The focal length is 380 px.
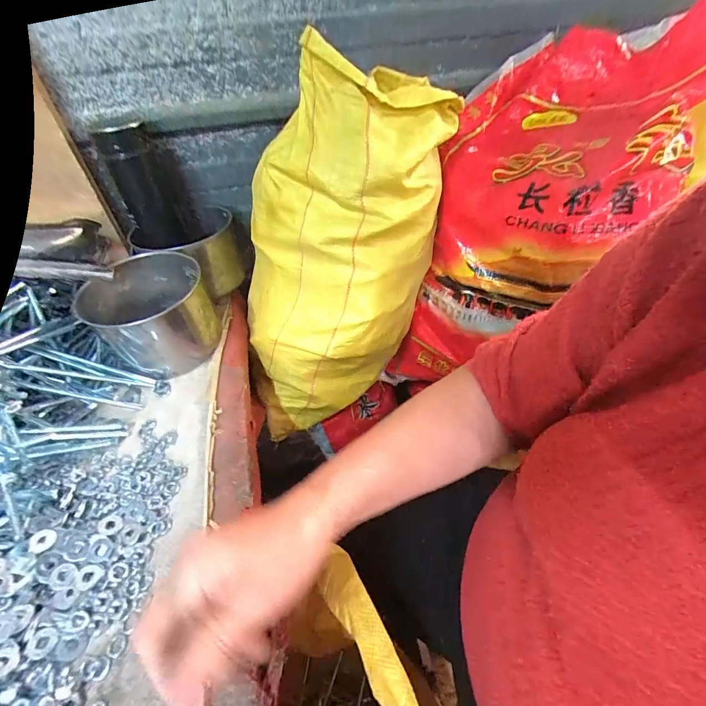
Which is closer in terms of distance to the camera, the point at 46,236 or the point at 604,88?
the point at 46,236

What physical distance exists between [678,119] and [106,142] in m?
0.58

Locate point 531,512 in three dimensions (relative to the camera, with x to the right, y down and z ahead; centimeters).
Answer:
(11.4, 10.2, 24.0)

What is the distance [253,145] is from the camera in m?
0.50

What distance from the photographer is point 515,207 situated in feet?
1.44

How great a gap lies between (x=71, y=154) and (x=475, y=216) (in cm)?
48.6

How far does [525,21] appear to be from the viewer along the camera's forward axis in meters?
0.47

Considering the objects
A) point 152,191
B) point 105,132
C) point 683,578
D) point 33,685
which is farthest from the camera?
point 152,191

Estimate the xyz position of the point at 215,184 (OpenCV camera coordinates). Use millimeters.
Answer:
(-193, -236, 527)

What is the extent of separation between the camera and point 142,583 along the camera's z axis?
0.30m

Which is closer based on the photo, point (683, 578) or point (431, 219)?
point (683, 578)

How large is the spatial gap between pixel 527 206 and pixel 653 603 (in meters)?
0.39

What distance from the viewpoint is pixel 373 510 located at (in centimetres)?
29.0

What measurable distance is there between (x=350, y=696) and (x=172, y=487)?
1.366 feet

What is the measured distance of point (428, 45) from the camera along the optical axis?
18.44 inches

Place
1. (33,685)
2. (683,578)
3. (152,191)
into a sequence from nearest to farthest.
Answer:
1. (683,578)
2. (33,685)
3. (152,191)

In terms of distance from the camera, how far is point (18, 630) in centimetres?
26.8

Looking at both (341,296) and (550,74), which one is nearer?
(341,296)

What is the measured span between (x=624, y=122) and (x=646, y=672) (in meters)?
0.53

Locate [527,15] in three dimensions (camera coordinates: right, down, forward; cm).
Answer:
(21.5, -41.5, 46.2)

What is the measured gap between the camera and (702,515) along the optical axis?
0.494 ft

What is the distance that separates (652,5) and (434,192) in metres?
0.58

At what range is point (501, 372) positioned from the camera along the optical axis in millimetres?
305
